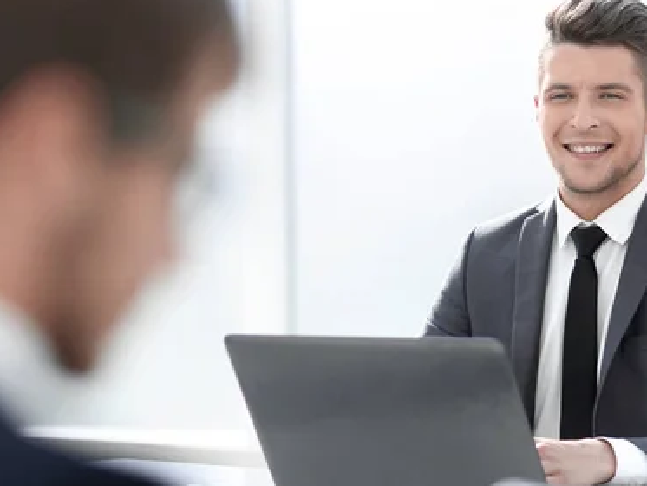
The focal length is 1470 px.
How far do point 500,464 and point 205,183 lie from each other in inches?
54.1

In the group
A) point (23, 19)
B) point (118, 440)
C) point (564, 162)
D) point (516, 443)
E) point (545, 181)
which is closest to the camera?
point (23, 19)

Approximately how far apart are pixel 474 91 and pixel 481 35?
0.19 metres

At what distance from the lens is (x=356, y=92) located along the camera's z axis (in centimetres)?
524

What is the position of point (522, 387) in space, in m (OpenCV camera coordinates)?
(0.41, 0.30, 2.98)

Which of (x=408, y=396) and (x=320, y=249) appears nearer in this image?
(x=408, y=396)

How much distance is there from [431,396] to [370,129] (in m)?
3.21

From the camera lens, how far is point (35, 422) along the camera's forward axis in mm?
698

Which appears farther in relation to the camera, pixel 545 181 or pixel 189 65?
pixel 545 181

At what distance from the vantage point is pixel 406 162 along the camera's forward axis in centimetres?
519

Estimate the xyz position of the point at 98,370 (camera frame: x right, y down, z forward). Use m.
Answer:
(-0.11, 0.06, 0.73)

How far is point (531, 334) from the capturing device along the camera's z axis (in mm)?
2983

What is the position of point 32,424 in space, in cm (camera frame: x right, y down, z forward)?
(-14, 8, 69)

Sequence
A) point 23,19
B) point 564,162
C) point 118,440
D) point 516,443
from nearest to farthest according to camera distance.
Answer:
point 23,19 < point 118,440 < point 516,443 < point 564,162

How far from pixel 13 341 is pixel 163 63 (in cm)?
16

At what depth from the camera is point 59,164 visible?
717 mm

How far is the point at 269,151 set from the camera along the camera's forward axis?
5320 millimetres

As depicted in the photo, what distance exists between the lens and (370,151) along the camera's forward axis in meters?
5.23

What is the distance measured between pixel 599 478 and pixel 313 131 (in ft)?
9.90

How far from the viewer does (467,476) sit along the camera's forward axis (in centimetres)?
209

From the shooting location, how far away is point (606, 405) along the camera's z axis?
9.37 feet

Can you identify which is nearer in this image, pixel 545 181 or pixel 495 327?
pixel 495 327

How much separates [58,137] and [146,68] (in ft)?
0.20
